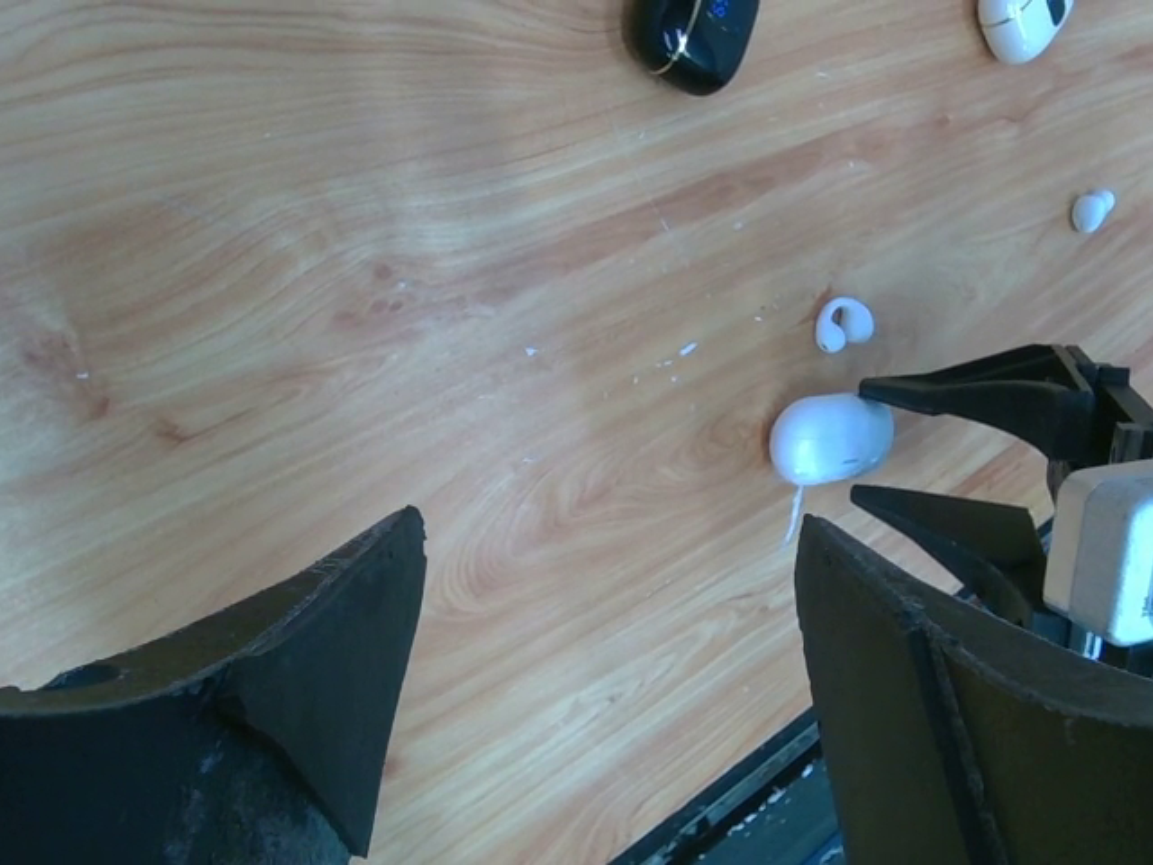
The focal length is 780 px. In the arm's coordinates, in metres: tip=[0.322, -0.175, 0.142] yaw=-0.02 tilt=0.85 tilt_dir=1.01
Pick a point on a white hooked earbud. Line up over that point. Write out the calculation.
White hooked earbud: at (842, 325)
Spot straight below the gripper: (408, 423)
Error right in the image ≈ 0.199 m
Error up in the image ≈ 0.030 m
Image right, in the arm's axes = (cos(yaw), sin(yaw)) = (cos(-0.02), sin(-0.02)) = (1.000, -0.020)
Image up, in the arm's axes = (-sin(yaw), cos(yaw)) = (0.020, 1.000)
Move = error right × image right + error up × image up = 0.199 × (1.000, -0.020) + 0.030 × (0.020, 1.000) = (0.200, 0.026) m
Target = tip + move = (0.322, -0.175) + (0.200, 0.026) = (0.522, -0.149) m
Length of the move = √(0.200² + 0.026²) = 0.202 m
Lined up before the move (within 0.02 m)? 0.202 ≥ 0.02, so no
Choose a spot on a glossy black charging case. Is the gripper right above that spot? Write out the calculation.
Glossy black charging case: at (689, 35)
Spot straight below the gripper: (408, 423)
Error right in the image ≈ 0.092 m
Error up in the image ≈ 0.130 m
Image right, in the arm's axes = (cos(yaw), sin(yaw)) = (cos(-0.02), sin(-0.02)) = (1.000, -0.020)
Image up, in the arm's axes = (-sin(yaw), cos(yaw)) = (0.020, 1.000)
Move = error right × image right + error up × image up = 0.092 × (1.000, -0.020) + 0.130 × (0.020, 1.000) = (0.095, 0.128) m
Target = tip + move = (0.322, -0.175) + (0.095, 0.128) = (0.417, -0.047) m
Length of the move = √(0.095² + 0.128²) = 0.159 m
Lined up (within 0.02 m)? 0.159 ≥ 0.02, so no
